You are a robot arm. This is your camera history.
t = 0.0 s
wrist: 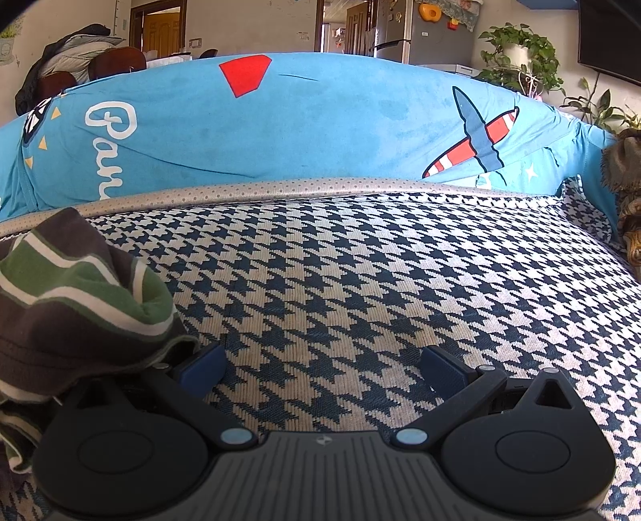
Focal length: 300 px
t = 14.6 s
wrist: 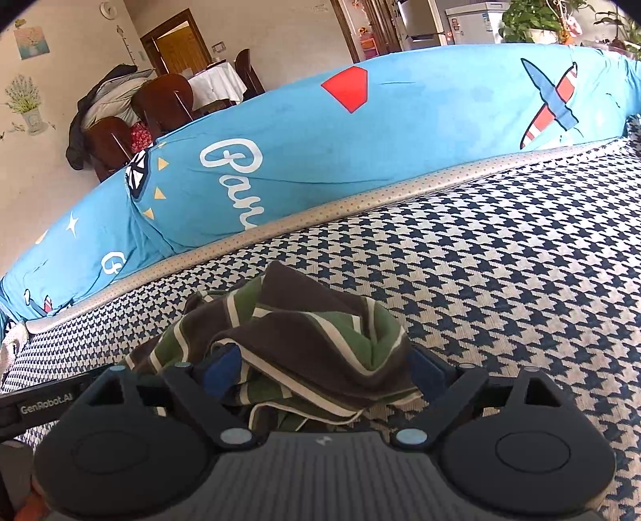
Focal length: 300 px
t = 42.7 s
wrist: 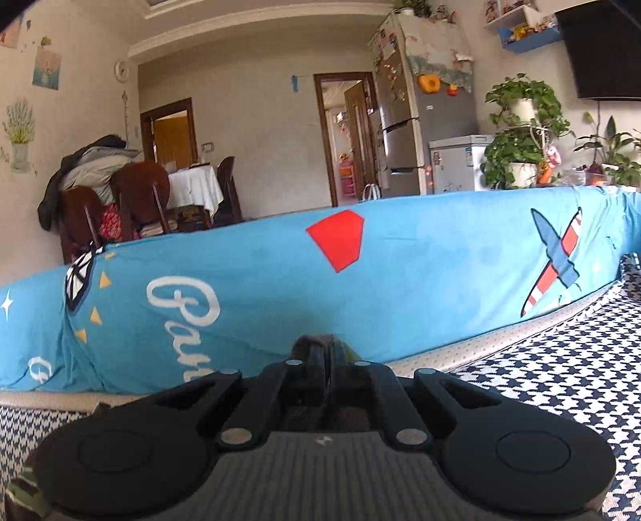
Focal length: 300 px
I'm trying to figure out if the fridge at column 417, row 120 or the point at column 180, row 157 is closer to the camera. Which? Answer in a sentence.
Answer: Between the fridge at column 417, row 120 and the point at column 180, row 157, the lens is nearest to the fridge at column 417, row 120.
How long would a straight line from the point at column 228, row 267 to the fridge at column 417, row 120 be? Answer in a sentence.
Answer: Measured in 3D, the distance from the point at column 228, row 267 to the fridge at column 417, row 120 is 80.1 in.
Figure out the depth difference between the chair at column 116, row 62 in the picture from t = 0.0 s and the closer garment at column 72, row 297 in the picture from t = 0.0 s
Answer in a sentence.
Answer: The chair at column 116, row 62 in the picture from t = 0.0 s sits deeper in the scene than the garment at column 72, row 297 in the picture from t = 0.0 s, by 33.0 in.
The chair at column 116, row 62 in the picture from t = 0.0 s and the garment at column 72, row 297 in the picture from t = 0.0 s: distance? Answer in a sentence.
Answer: In the real scene, the chair at column 116, row 62 in the picture from t = 0.0 s and the garment at column 72, row 297 in the picture from t = 0.0 s are separated by 65.9 in, point to point.
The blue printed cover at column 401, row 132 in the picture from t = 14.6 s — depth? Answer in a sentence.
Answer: The blue printed cover at column 401, row 132 in the picture from t = 14.6 s sits 13.2 in from the camera.
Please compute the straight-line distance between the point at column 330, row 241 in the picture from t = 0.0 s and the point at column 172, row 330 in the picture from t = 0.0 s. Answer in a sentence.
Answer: The distance separating the point at column 330, row 241 in the picture from t = 0.0 s and the point at column 172, row 330 in the picture from t = 0.0 s is roughly 5.9 in.
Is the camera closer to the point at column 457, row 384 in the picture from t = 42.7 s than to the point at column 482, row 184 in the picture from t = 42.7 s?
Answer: Yes
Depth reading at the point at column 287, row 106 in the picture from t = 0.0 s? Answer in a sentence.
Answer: The depth of the point at column 287, row 106 in the picture from t = 0.0 s is 11.6 in.
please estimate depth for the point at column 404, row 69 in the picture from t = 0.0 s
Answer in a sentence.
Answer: The point at column 404, row 69 in the picture from t = 0.0 s has a depth from the camera of 11.8 in.
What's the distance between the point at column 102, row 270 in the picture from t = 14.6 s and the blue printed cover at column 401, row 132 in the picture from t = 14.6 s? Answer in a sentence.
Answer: The vector from the point at column 102, row 270 in the picture from t = 14.6 s to the blue printed cover at column 401, row 132 in the picture from t = 14.6 s has a length of 21.6 in.
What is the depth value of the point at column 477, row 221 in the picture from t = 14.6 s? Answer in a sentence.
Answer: The point at column 477, row 221 in the picture from t = 14.6 s has a depth from the camera of 10.9 in.
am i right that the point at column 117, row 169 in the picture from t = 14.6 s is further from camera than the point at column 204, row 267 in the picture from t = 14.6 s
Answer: Yes
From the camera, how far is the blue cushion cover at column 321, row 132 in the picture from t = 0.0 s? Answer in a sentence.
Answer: The blue cushion cover at column 321, row 132 in the picture from t = 0.0 s is at a depth of 12.2 in.
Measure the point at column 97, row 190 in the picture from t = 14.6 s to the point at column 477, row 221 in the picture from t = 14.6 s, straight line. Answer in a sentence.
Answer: The distance separating the point at column 97, row 190 in the picture from t = 14.6 s and the point at column 477, row 221 in the picture from t = 14.6 s is roughly 22.7 in.
